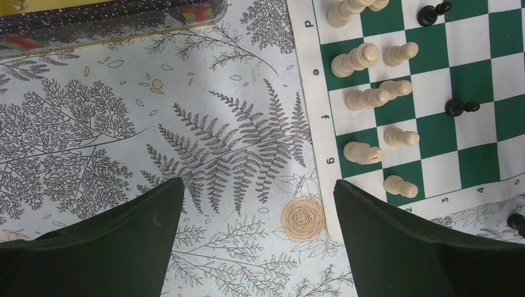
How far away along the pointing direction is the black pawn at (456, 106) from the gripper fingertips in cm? 9.3
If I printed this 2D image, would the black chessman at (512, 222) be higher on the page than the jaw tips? no
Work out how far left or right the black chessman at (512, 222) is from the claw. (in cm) 24.2 to the right
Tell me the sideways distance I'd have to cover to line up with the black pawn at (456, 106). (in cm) 16.7 to the right
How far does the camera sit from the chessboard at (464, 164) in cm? 24.0
